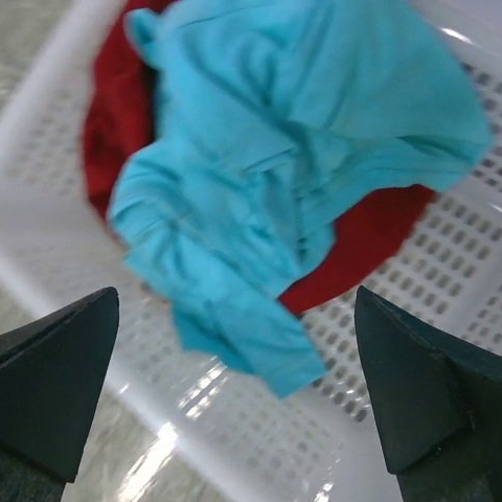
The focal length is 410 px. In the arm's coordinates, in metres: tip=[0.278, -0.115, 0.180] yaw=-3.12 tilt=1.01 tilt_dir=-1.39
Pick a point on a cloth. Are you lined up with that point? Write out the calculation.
Cloth: at (299, 107)
Spot straight below the gripper: (297, 297)
Gap right in the image ≈ 0.015 m
Gap up in the image ≈ 0.103 m
Image right, in the arm's axes = (cos(yaw), sin(yaw)) = (cos(-3.12), sin(-3.12)) = (-1.000, -0.022)
Image up, in the arm's axes = (-sin(yaw), cos(yaw)) = (0.022, -1.000)
Move = gap right · image right + gap up · image up = 0.015 · (-1.000, -0.022) + 0.103 · (0.022, -1.000) = (-0.013, -0.103) m
Target = tip + move = (0.278, -0.115) + (-0.013, -0.103) = (0.265, -0.218) m
Length of the move = √((-0.013)² + (-0.103)²) = 0.104 m
Lined up (within 0.02 m)? 0.104 ≥ 0.02, so no
